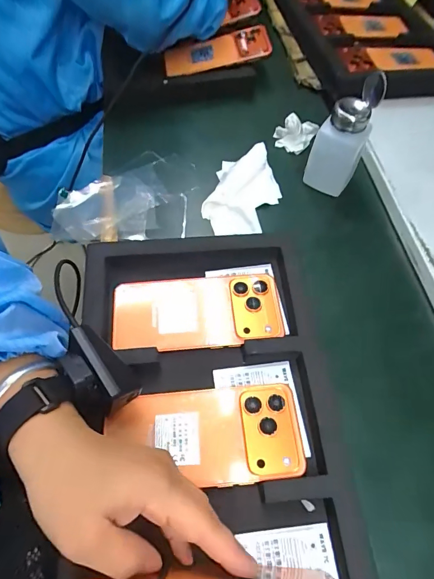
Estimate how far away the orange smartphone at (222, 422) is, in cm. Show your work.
Edge pixels: (105, 433), (296, 418)
True span across the line of sight ~ 16.1 cm
Span in pixels = sqrt((296 - 105)**2 + (433 - 418)**2) = 192 px
Focal length ~ 370 px
Depth = focal length * true span / span in pixels = 370 * 16.1 / 192 = 31.0 cm
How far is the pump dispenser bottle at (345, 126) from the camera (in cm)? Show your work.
Edge pixels: (376, 71), (326, 195)
True span across the line of sight ~ 15.2 cm
Span in pixels = sqrt((376 - 326)**2 + (195 - 71)**2) = 134 px
Depth = focal length * true span / span in pixels = 370 * 15.2 / 134 = 42.0 cm
